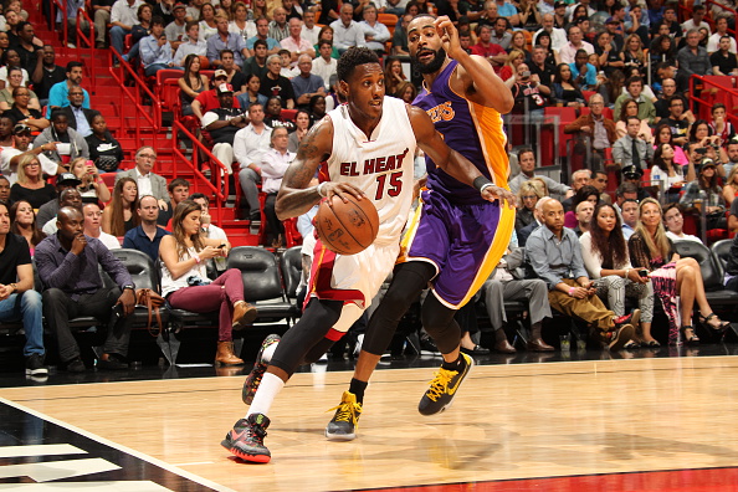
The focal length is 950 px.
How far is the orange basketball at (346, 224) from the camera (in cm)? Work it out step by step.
Endpoints: (313, 224), (379, 224)
Real span ≈ 24.9 cm
Span in pixels = 379 - 313 = 66 px
Depth = focal length × real span / span in pixels = 950 × 24.9 / 66 = 358.4 cm
